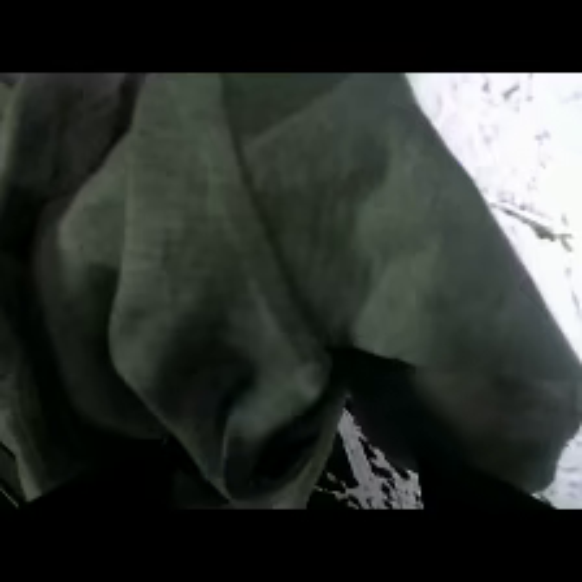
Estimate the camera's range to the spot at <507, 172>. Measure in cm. 22 centimetres.
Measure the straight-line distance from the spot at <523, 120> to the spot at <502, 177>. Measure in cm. 2 centimetres.
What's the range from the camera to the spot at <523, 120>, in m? 0.22 metres.
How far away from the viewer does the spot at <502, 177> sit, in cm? 22 centimetres.
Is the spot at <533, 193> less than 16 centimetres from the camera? Nope.
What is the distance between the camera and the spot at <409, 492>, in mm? 273 millimetres.
